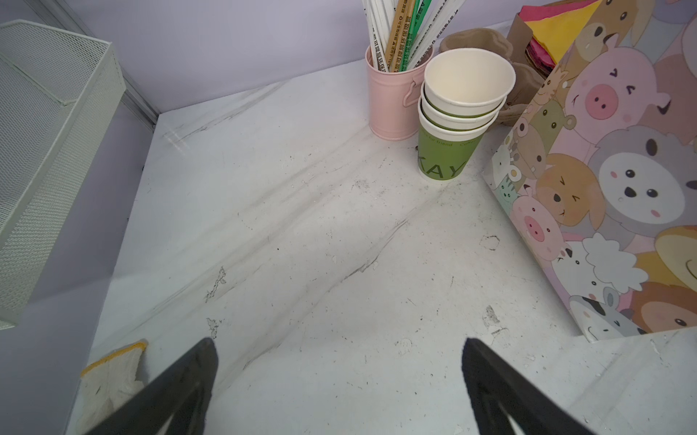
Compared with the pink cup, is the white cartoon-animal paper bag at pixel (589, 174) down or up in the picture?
down

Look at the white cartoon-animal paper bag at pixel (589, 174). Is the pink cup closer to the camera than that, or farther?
farther

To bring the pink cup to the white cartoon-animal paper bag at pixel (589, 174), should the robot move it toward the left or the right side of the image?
right

